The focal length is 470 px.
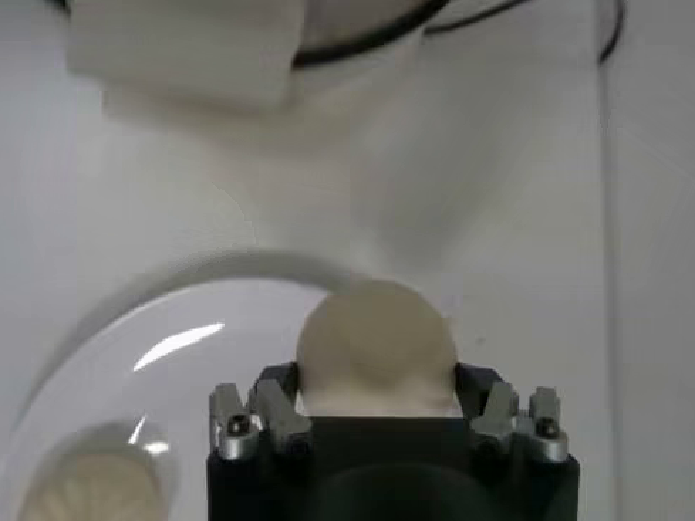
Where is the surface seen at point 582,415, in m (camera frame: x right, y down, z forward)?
(0.203, 0.134, 0.397)

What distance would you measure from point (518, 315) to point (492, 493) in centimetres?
29.4

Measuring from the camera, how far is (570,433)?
394mm

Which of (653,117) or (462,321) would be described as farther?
(653,117)

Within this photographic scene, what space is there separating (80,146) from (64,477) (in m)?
0.24

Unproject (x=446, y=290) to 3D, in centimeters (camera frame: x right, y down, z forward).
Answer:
(8.5, 2.5, 39.5)

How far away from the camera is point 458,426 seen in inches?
6.27

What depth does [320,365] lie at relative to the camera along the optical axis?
214mm

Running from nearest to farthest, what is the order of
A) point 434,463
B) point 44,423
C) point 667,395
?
point 434,463 < point 44,423 < point 667,395

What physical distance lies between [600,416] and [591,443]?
24 mm

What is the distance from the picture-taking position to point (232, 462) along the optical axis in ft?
0.46

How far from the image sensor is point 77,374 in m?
0.32

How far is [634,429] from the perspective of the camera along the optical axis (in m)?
0.40

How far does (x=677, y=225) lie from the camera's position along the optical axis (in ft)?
1.45

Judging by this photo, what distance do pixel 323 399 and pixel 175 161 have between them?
25.1 cm

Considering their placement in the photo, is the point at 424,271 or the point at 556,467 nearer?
the point at 556,467

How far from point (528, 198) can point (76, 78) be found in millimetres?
392

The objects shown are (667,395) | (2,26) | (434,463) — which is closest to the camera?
(434,463)

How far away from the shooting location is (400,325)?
0.718 ft

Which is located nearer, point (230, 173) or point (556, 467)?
point (556, 467)

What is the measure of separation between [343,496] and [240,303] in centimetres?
24.6

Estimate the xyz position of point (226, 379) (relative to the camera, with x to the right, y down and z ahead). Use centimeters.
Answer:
(-9.1, 9.0, 35.1)

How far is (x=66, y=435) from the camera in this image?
1.050ft
